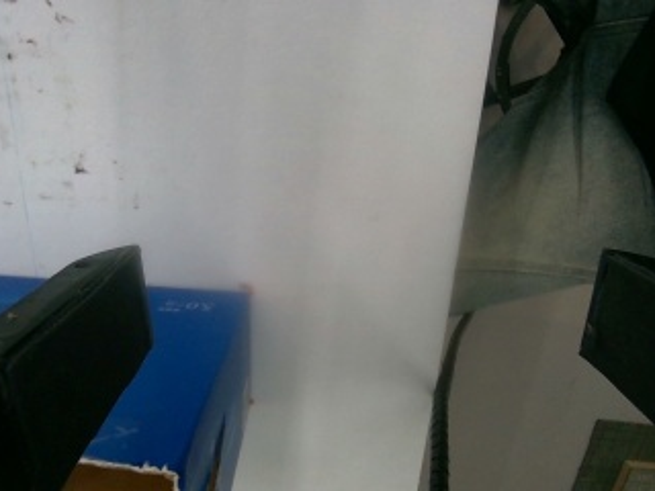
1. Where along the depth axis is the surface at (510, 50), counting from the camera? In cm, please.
The surface at (510, 50) sits about 79.2 cm away.
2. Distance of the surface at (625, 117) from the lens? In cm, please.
Around 38.1 cm.
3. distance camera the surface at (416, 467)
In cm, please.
I'd say 36.6 cm.
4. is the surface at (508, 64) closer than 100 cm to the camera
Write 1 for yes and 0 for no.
1
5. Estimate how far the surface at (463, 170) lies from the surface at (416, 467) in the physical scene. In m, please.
Estimated: 0.244 m.
